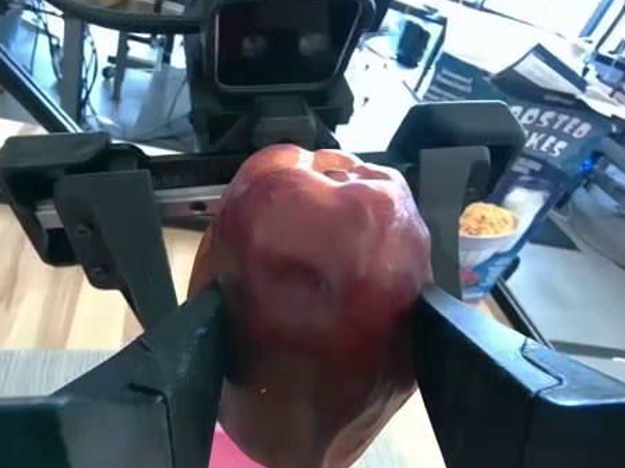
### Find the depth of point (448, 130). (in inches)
6.6 inches

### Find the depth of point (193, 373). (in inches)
2.9 inches

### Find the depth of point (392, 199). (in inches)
3.7 inches

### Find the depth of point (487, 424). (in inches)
3.1 inches

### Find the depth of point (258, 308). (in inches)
3.6 inches

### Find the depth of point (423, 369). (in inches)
4.1 inches

